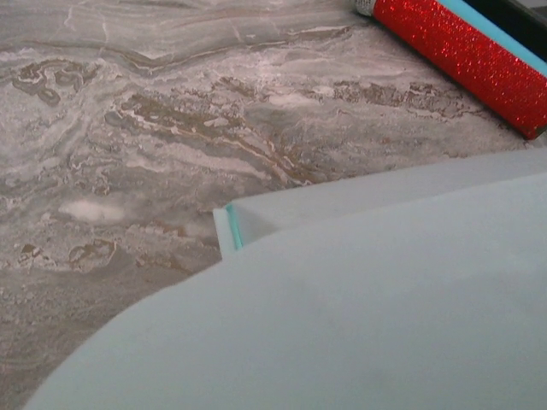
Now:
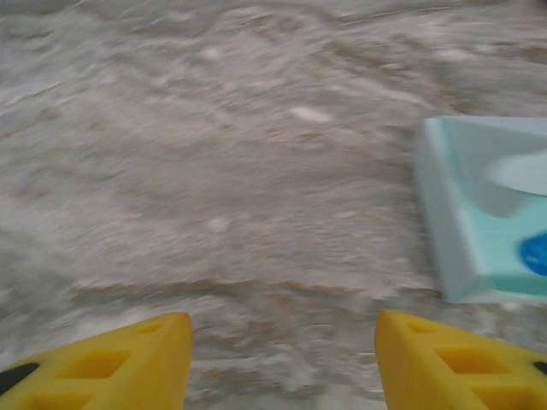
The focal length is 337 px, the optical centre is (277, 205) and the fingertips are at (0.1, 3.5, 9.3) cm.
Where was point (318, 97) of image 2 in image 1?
[109, 182]
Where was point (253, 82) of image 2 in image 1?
[10, 167]
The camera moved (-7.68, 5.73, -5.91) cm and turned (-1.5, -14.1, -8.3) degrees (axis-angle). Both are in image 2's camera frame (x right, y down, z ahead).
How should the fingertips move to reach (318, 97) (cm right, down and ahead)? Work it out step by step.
Match in image 1: (109, 182)
Lens distortion: small
Without the rotation = (109, 182) rotated by (1.5, 14.1, 8.3) degrees = (207, 159)
Shift in x = 207 − 318 = -111 px
Pixels from centre = 207 − 277 = -70 px
Depth = (focal length × move right − pixels from centre × move ahead) / shift = (337 × (-7.68) − (-70) × (-5.91)) / (-111) = (-2588.16 − 413.7) / (-111) = -3001.86 / (-111) = 27.0 cm
Right of the camera = (x − centre x) × depth / focal length = (318 − 277) × 27.0 / 337 = 3.3 cm
Down from the camera = (y − centre y) × depth / focal length = (97 − 205) × 27.0 / 337 = -8.7 cm
Offset = (right, down, depth) − fingertips = (3.3, -8.7, 27.0) − (0.1, 3.5, 9.3) = (3.2, -12.2, 17.7) cm
Between the fingers? no
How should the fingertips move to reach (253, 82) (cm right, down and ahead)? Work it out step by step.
Match in image 1: (10, 167)
Lens distortion: small
Without the rotation = (10, 167) rotated by (1.5, 14.1, 8.3) degrees = (131, 136)
Shift in x = 131 − 253 = -122 px
Pixels from centre = 131 − 277 = -146 px
Depth = (focal length × move right − pixels from centre × move ahead) / shift = (337 × (-7.68) − (-146) × (-5.91)) / (-122) = (-2588.16 − 862.86) / (-122) = -3451.02 / (-122) = 28.3 cm
Right of the camera = (x − centre x) × depth / focal length = (253 − 277) × 28.3 / 337 = -2.0 cm
Down from the camera = (y − centre y) × depth / focal length = (82 − 205) × 28.3 / 337 = -10.3 cm
Offset = (right, down, depth) − fingertips = (-2.0, -10.3, 28.3) − (0.1, 3.5, 9.3) = (-2.1, -13.8, 19.0) cm
Between the fingers? no
